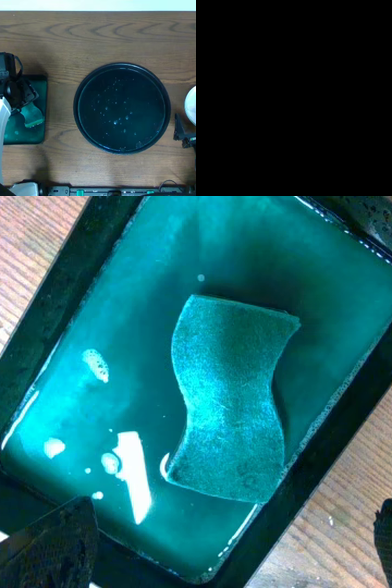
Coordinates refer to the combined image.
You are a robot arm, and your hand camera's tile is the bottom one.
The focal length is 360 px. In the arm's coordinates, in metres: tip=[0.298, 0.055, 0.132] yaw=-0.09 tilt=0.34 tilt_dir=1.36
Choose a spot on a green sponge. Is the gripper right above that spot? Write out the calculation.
Green sponge: pixel (229, 397)
Spot straight below the gripper: (226, 425)
Gap right in the image ≈ 0.002 m
Gap up in the image ≈ 0.016 m
Image right, in the arm's axes = (cos(yaw), sin(yaw)) = (cos(-0.09), sin(-0.09)) = (0.996, -0.090)
Image up, in the arm's axes = (-sin(yaw), cos(yaw)) = (0.090, 0.996)
Move = gap right · image right + gap up · image up = 0.002 · (0.996, -0.090) + 0.016 · (0.090, 0.996) = (0.003, 0.016) m
Target = tip + move = (0.298, 0.055) + (0.003, 0.016) = (0.301, 0.071) m
Length of the move = √(0.003² + 0.016²) = 0.016 m
Lined up (within 0.02 m)? 0.016 < 0.02, so yes
